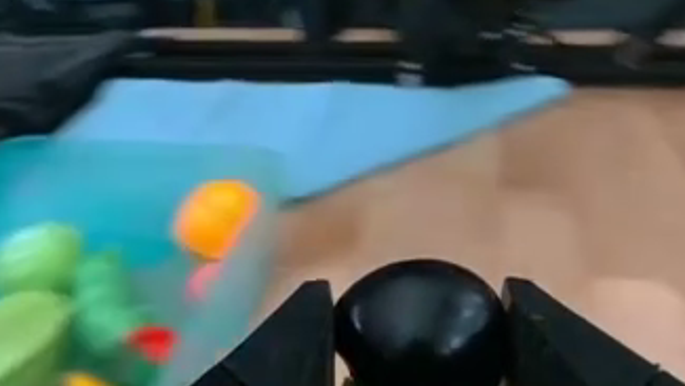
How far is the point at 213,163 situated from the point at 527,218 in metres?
0.211

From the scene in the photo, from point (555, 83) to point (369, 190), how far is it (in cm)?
24.5

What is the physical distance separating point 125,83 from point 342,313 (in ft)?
2.130

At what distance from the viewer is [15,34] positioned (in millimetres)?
3491

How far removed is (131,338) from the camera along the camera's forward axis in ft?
1.028

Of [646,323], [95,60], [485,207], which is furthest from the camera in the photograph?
[95,60]

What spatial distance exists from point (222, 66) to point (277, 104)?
110mm

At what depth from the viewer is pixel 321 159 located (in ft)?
1.766

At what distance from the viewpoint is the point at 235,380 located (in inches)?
2.82

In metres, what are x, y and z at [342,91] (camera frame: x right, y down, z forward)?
(0.000, -0.096, 0.651)

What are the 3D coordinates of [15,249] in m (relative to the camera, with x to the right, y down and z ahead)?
(-0.178, 0.031, 0.374)

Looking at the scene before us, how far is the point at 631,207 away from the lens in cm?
46.4

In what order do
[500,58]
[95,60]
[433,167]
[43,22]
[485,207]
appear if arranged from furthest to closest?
[43,22] → [95,60] → [500,58] → [433,167] → [485,207]

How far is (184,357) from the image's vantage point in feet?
0.885

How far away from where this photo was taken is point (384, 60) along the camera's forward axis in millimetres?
692

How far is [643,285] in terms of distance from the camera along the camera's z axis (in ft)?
1.284

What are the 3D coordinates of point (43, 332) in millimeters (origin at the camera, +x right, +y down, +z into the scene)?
(-140, 65, 320)

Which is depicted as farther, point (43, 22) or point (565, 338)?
point (43, 22)

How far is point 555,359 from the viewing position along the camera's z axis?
7.7cm

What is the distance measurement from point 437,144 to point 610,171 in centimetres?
13.4

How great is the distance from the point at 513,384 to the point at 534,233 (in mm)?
368

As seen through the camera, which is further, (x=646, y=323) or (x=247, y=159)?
(x=247, y=159)

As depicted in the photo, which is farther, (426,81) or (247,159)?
(426,81)
